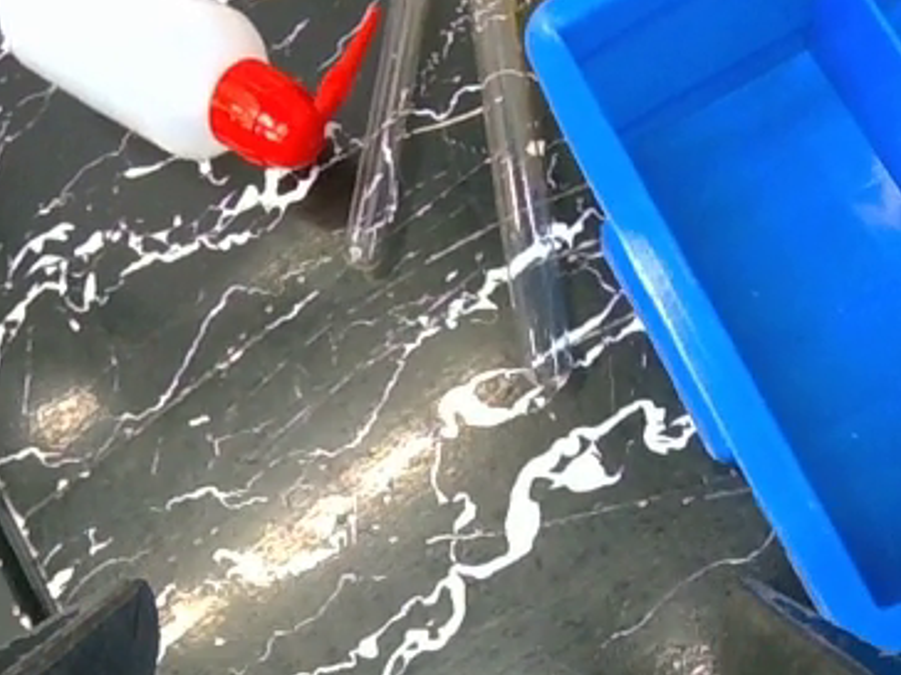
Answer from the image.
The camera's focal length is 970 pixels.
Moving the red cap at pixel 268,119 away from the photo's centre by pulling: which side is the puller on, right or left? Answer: left
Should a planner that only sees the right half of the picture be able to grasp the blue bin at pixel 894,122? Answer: yes
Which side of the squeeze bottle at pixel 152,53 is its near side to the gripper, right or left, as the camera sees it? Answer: right
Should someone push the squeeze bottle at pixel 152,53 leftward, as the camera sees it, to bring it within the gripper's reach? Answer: no
